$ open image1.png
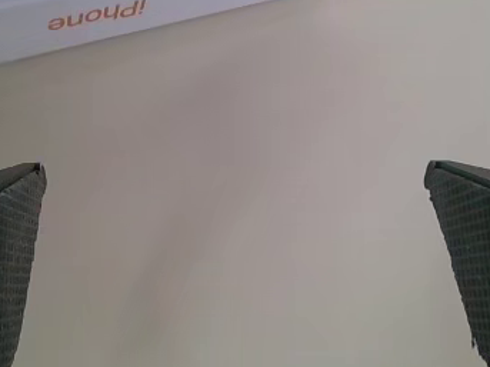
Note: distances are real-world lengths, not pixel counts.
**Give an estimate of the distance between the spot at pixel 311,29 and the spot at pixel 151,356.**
136 mm

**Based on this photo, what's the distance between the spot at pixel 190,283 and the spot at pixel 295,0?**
124 mm

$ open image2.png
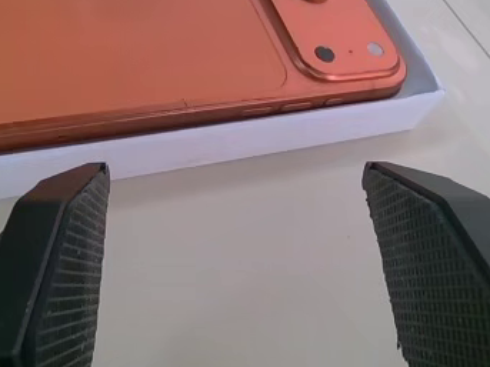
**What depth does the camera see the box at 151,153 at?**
165 mm

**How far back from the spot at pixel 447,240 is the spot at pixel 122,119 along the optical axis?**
82 mm

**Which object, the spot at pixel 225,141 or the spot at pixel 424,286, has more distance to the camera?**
the spot at pixel 225,141

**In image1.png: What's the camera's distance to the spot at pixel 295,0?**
221 mm

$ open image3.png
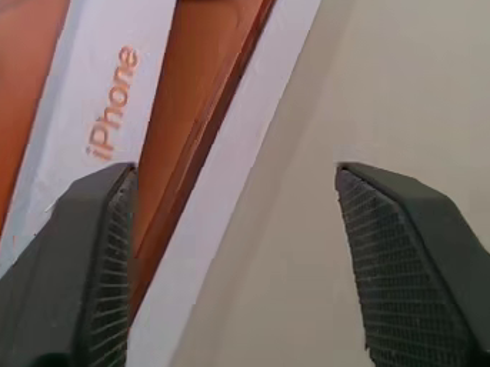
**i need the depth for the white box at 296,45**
166 mm

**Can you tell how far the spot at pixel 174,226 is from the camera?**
142 mm

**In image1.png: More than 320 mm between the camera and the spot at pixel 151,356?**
no

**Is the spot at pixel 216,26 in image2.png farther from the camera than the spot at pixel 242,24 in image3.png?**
yes

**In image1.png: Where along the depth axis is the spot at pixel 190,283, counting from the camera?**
156 mm

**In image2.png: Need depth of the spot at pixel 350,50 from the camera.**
200 mm

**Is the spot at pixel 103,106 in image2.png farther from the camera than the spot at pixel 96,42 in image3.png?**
yes

